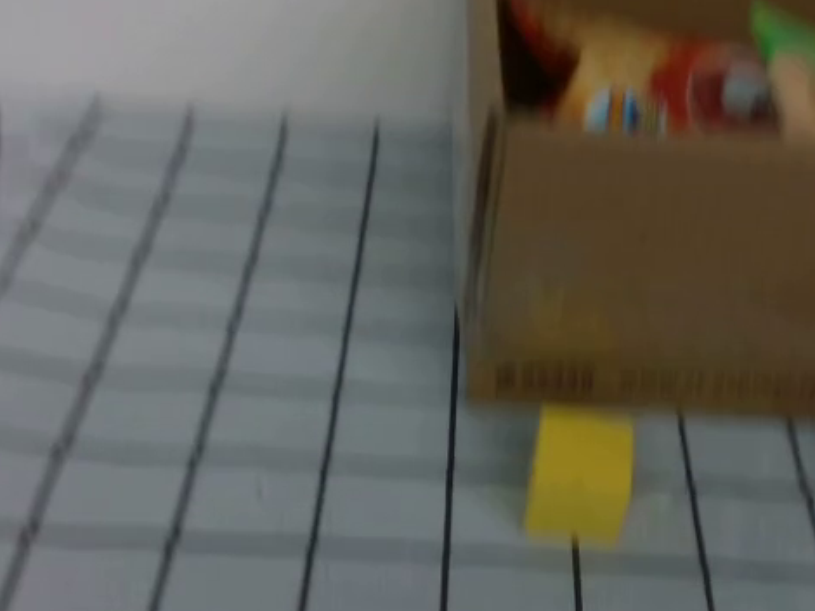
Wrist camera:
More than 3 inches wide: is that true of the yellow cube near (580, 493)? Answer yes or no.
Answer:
No.
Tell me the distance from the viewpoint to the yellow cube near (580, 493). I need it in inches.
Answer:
Depth: 15.0 inches.
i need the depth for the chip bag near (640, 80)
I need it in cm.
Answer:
It's about 46.5 centimeters away.
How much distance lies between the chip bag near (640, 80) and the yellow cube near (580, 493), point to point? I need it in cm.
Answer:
Roughly 19.5 centimeters in a straight line.
